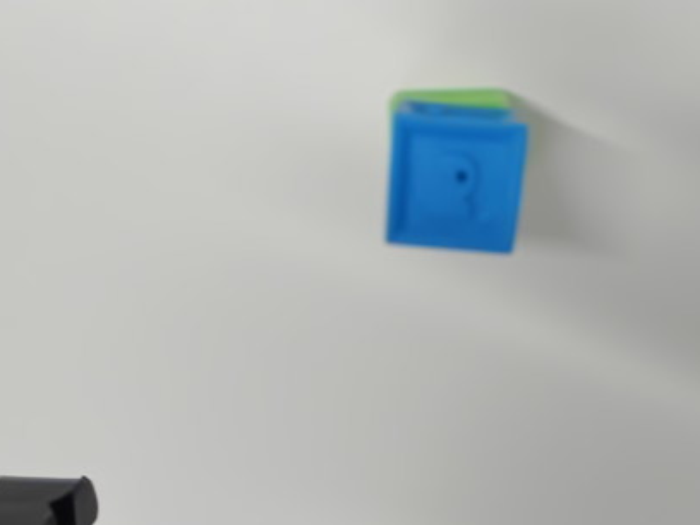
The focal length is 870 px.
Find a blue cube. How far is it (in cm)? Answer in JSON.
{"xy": [457, 158], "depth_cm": 34.5}
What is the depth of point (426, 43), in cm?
43.1
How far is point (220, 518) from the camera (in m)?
0.506
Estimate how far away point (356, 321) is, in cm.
47.2
